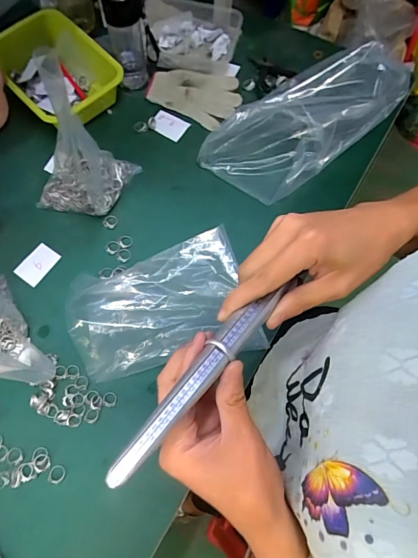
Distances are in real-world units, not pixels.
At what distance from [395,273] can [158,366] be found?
426 millimetres

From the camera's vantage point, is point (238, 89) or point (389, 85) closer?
point (389, 85)

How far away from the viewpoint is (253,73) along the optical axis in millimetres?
847

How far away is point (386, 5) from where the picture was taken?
1630 mm

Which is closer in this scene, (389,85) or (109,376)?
(109,376)

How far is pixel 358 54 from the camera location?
28.60 inches

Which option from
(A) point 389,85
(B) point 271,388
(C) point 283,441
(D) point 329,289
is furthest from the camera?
(A) point 389,85

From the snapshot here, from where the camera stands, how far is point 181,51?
86.0cm

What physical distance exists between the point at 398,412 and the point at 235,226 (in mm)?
528

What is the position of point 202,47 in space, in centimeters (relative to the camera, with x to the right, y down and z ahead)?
(-2.0, -52.7, 87.1)

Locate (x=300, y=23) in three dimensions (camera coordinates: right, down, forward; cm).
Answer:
(39.2, -111.4, 170.5)

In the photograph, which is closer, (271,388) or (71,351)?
(271,388)

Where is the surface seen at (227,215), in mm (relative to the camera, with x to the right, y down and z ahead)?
(32, -118, 703)

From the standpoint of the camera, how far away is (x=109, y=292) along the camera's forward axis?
599 mm

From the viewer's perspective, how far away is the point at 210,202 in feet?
2.383

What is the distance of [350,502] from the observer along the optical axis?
181mm

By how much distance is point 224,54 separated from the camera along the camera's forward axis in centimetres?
87.8

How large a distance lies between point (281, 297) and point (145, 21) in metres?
0.736

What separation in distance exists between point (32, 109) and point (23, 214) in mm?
206

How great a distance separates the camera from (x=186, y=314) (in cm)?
60.7

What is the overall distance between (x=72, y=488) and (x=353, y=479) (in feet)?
1.595

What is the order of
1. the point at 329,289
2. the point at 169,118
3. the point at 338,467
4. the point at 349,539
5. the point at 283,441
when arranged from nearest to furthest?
1. the point at 349,539
2. the point at 338,467
3. the point at 329,289
4. the point at 283,441
5. the point at 169,118

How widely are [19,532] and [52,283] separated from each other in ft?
1.307
